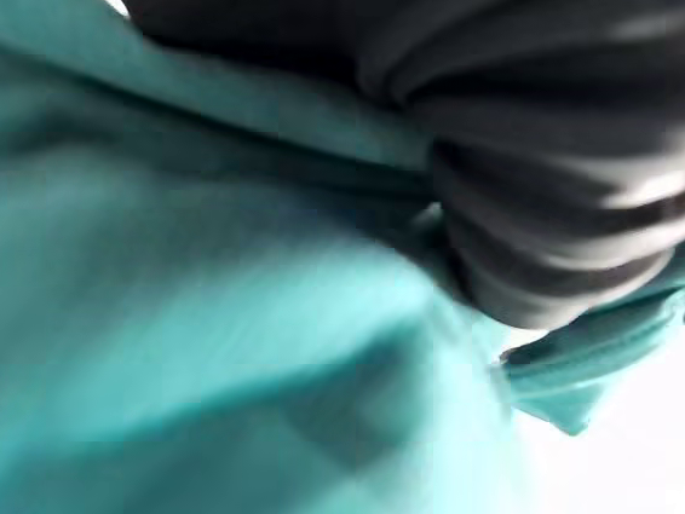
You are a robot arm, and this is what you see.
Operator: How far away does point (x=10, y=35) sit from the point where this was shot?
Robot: 7.9 cm
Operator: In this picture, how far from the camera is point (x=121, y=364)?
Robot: 6.9 cm
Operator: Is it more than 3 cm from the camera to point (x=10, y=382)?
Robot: yes
